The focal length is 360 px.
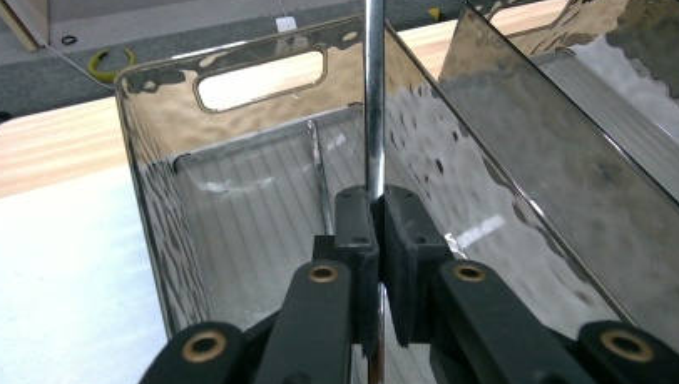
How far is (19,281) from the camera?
202mm

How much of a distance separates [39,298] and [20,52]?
1.561 m

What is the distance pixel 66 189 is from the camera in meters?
0.233

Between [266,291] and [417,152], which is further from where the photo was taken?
[417,152]

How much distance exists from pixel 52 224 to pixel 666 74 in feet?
1.446

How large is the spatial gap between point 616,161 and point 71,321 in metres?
0.291

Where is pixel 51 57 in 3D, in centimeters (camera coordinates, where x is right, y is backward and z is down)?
(-102.0, -128.6, -47.7)

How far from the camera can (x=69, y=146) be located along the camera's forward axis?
0.274 meters

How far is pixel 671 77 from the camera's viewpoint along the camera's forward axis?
0.270m

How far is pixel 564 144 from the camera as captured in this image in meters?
0.202

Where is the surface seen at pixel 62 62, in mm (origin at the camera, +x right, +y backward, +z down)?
(-972, -1276, -455)

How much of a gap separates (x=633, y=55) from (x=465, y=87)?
0.495ft

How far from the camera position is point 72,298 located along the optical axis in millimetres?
198

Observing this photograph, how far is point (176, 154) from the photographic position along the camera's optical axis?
248 mm

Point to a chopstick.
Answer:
[373,90]

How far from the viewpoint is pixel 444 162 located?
208 mm

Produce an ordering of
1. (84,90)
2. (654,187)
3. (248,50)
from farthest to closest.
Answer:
1. (84,90)
2. (248,50)
3. (654,187)

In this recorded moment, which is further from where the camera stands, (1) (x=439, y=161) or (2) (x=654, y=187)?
(1) (x=439, y=161)
